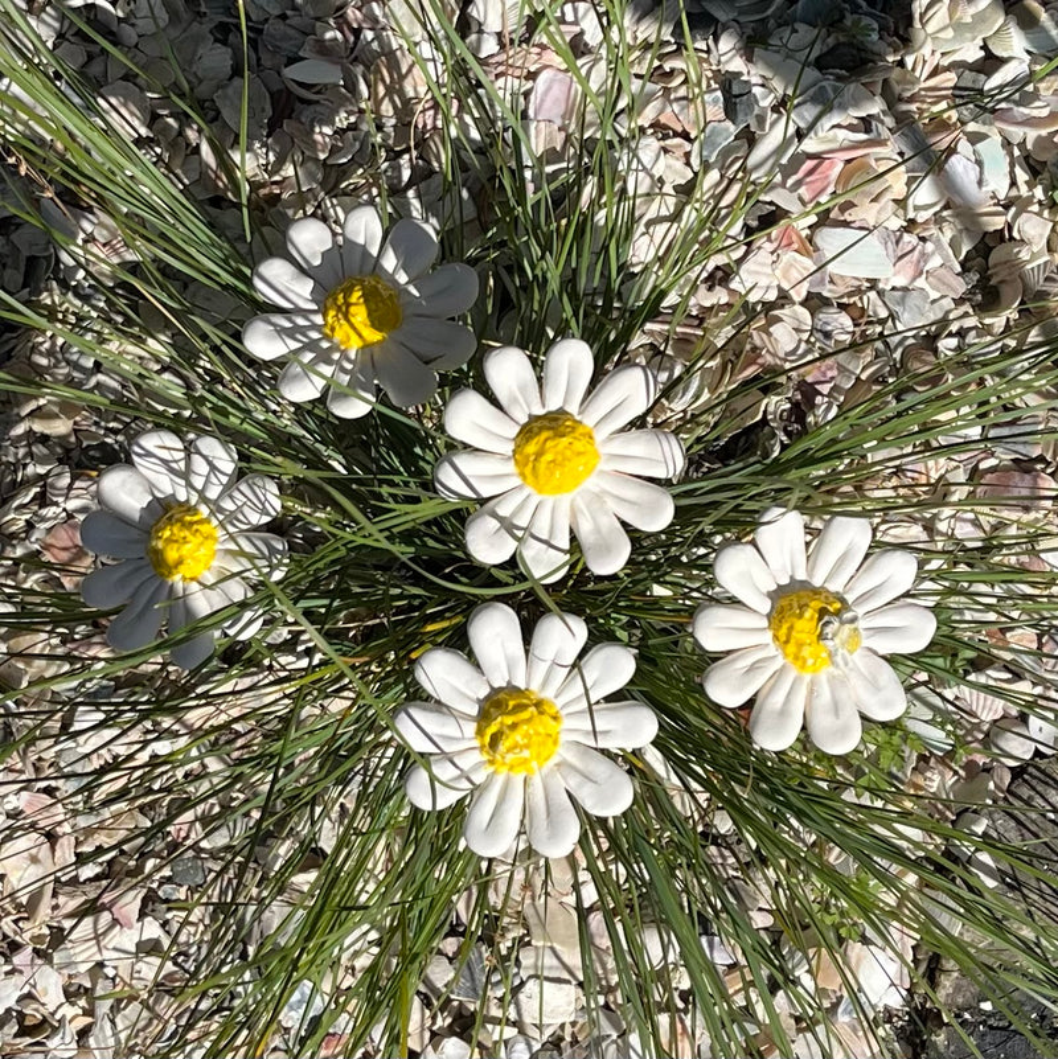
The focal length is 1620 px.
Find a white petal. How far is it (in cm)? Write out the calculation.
Pixel: (495, 815)
Edges: (479, 856), (511, 774)
Size in the image = sqrt((511 - 479)^2 + (856 - 774)^2) = 88 px
True size ≈ 2.5 cm
Depth = focal length * true size / size in the image = 1620 * 2.5 / 88 = 46.0 cm
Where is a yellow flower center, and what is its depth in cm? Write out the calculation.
Pixel: (813, 628)
Edges: (769, 619), (862, 637)
Size in the image = sqrt((862 - 769)^2 + (637 - 619)^2) = 95 px
True size ≈ 2.7 cm
Depth = focal length * true size / size in the image = 1620 * 2.7 / 95 = 46.0 cm
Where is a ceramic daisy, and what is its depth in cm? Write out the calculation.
Pixel: (523, 730)
Edges: (446, 807), (602, 645)
Size in the image = sqrt((602 - 446)^2 + (807 - 645)^2) = 225 px
True size ≈ 6.4 cm
Depth = focal length * true size / size in the image = 1620 * 6.4 / 225 = 46.1 cm
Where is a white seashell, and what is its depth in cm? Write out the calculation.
Pixel: (852, 253)
Edges: (813, 235), (892, 270)
Size in the image = sqrt((892 - 813)^2 + (270 - 235)^2) = 86 px
True size ≈ 3.3 cm
Depth = focal length * true size / size in the image = 1620 * 3.3 / 86 = 62.2 cm
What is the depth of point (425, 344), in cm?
48.1
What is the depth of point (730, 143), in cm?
62.4
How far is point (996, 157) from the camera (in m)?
0.630
